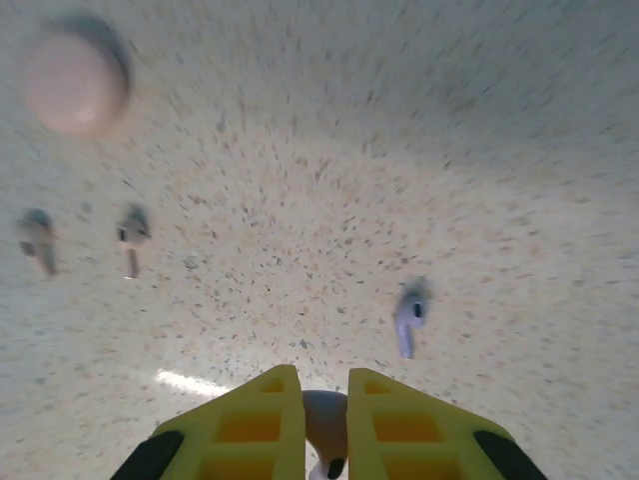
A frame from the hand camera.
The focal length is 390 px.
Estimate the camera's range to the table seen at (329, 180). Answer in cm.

Its depth is about 19 centimetres.

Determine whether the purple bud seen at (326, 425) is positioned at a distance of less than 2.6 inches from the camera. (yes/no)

no

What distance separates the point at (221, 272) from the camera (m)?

About 0.20 metres.

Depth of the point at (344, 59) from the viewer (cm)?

It's about 19 centimetres away.

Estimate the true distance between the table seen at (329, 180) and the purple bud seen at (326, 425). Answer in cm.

Looks like 13 centimetres.

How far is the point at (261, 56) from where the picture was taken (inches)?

Around 7 inches.

